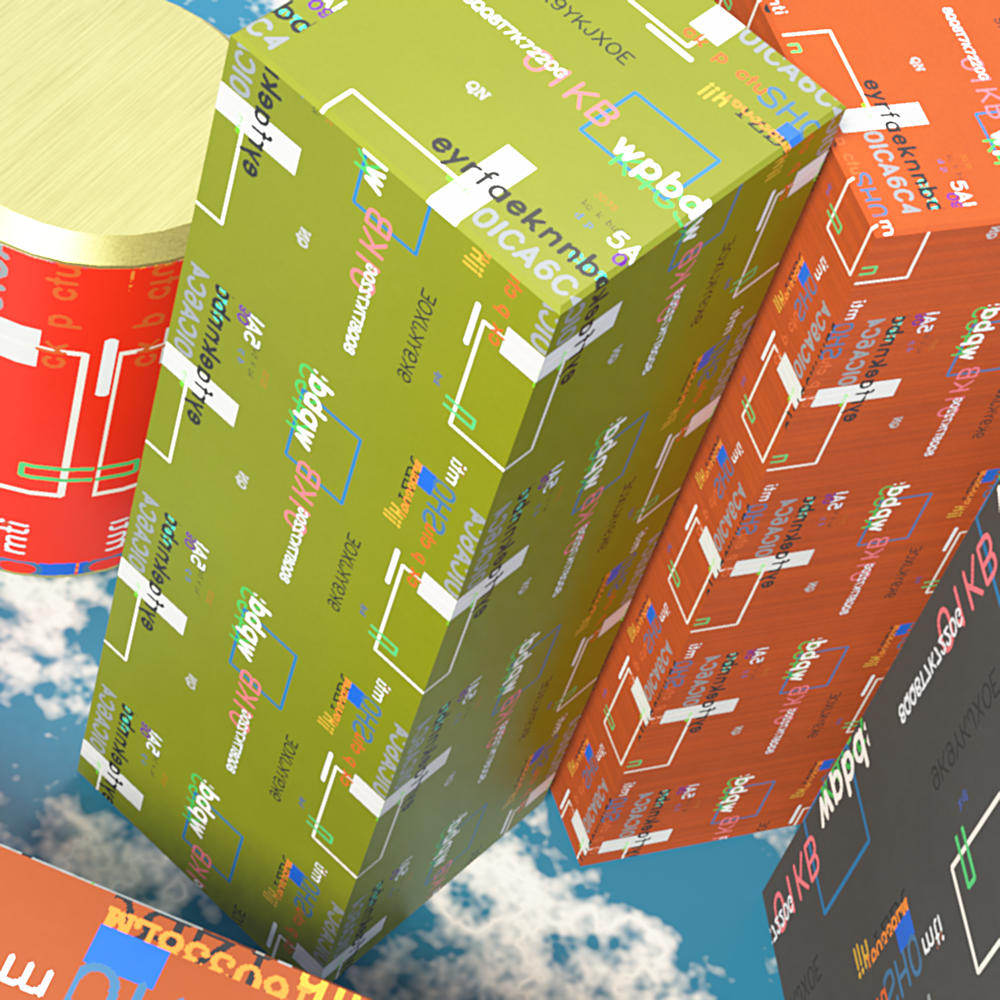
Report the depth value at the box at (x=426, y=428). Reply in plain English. Around 491 millimeters.
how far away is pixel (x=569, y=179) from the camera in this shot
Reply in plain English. I'd estimate 468 millimeters.
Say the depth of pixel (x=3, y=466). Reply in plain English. Roughly 631 millimeters.
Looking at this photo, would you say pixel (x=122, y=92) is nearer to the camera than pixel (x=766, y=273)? no
